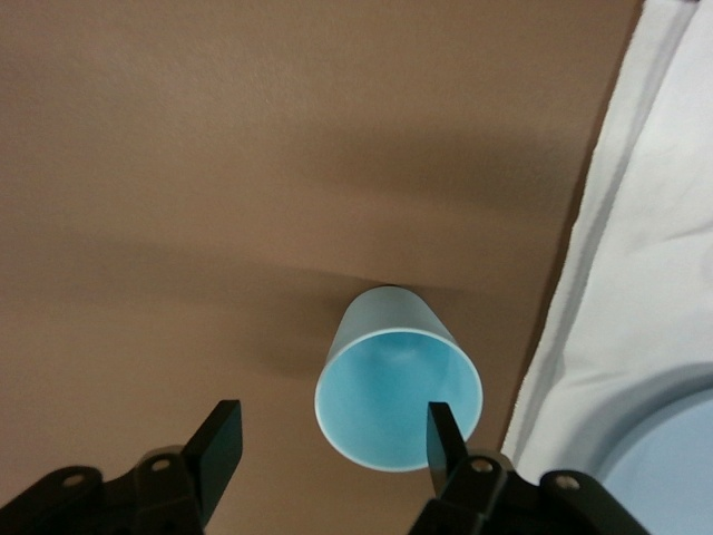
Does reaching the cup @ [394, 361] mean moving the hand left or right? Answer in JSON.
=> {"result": "right"}
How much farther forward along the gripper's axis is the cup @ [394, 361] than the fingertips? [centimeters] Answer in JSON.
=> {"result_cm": 11.4}
